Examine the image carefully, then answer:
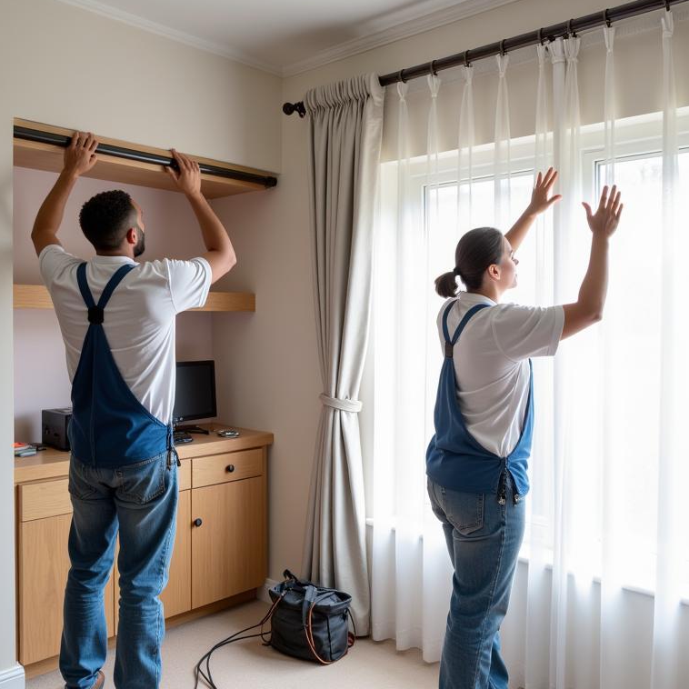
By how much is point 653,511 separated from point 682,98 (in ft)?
4.52

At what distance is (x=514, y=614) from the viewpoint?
2.75m

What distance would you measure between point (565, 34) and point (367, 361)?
1.54 metres

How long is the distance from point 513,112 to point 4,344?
208 centimetres

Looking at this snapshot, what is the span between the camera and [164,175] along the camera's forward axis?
129 inches

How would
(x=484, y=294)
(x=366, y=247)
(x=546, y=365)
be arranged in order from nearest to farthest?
(x=484, y=294)
(x=546, y=365)
(x=366, y=247)

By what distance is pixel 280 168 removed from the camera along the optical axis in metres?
3.64

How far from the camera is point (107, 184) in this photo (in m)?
3.48

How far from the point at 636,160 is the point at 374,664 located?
2.19m

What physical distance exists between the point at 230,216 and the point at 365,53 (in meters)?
1.13

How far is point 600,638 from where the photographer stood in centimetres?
249

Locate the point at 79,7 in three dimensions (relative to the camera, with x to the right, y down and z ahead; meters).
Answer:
(-1.05, -1.34, 2.88)

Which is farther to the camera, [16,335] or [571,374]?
[16,335]

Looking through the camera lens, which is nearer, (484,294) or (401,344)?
(484,294)

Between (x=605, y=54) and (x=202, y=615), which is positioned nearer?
(x=605, y=54)

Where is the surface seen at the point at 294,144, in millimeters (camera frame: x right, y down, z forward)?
(-249, -983, 3570)

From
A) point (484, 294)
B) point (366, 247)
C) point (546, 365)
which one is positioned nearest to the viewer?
point (484, 294)

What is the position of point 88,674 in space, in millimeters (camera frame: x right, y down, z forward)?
(-893, 1150, 2541)

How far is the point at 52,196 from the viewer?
2622mm

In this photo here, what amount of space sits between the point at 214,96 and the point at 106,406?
5.60ft

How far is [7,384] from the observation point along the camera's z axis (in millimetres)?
2669

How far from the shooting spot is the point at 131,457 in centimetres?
232

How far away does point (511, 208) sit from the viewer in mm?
2737
